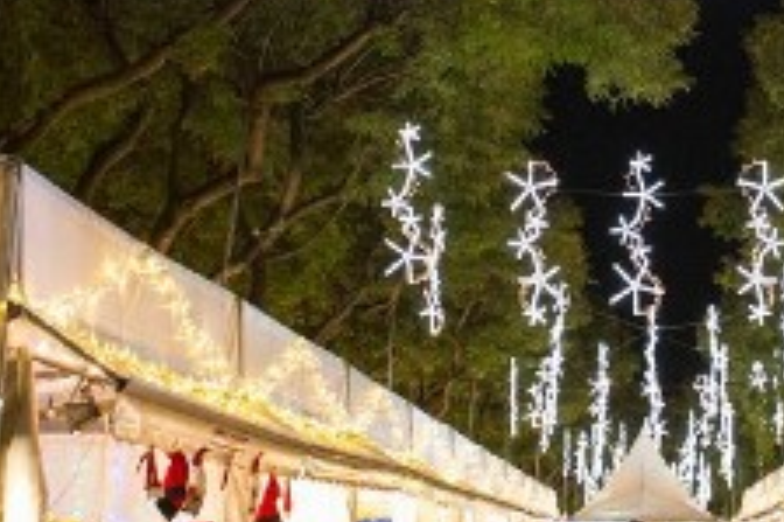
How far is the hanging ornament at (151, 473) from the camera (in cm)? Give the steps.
Edge pixels: (146, 448), (154, 499)
Real size ~ 33.5 cm
Size in pixels = sqrt((154 - 146)**2 + (499 - 448)**2) = 52 px
Focal length ~ 1960 px
Distance = focal length * real size / size in pixels = 1960 * 33.5 / 52 = 1262.7 cm
